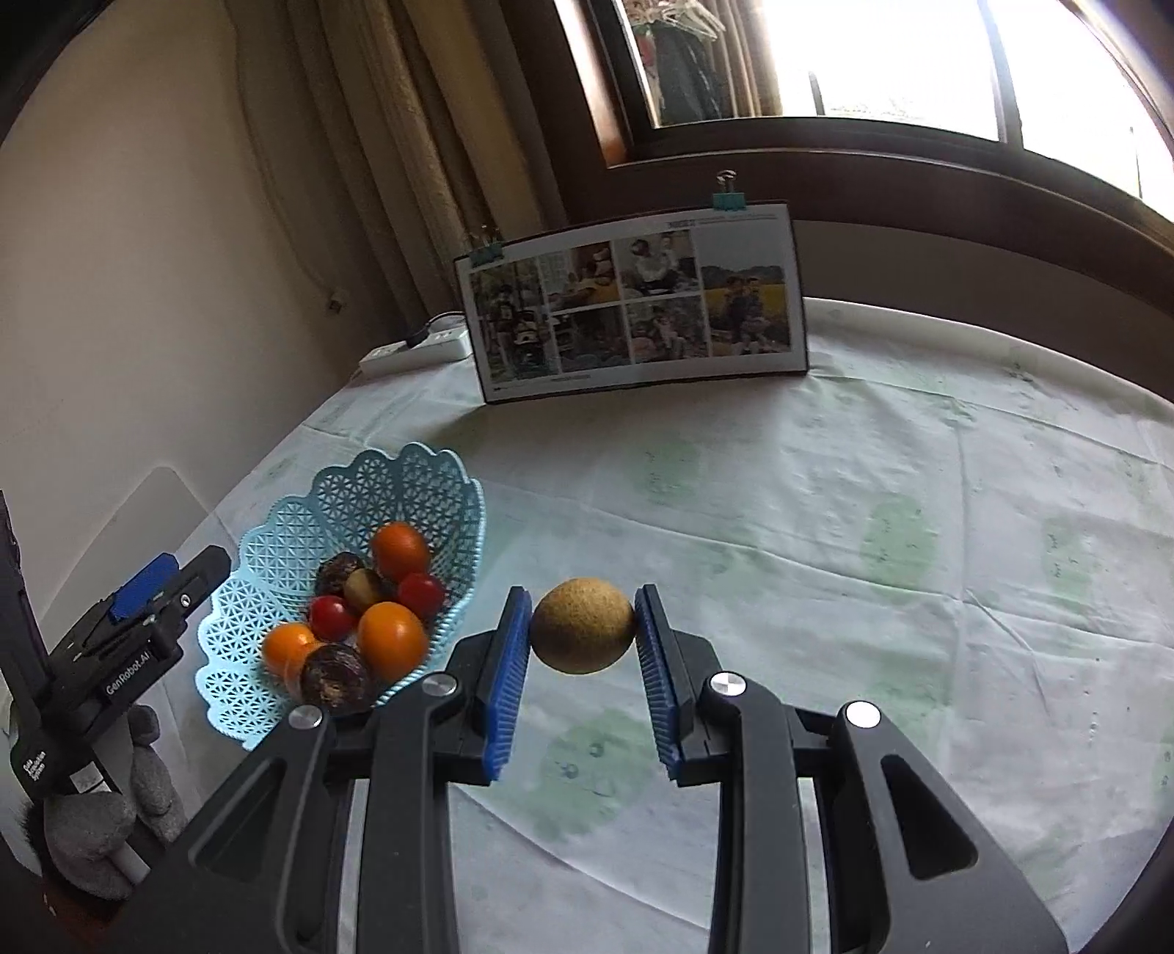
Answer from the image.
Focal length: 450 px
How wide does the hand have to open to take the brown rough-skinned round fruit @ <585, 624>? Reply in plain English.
Just about 2.6 cm.
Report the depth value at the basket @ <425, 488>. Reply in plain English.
28.2 cm from the camera.
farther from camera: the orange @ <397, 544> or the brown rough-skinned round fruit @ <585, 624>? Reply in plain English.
My answer is the orange.
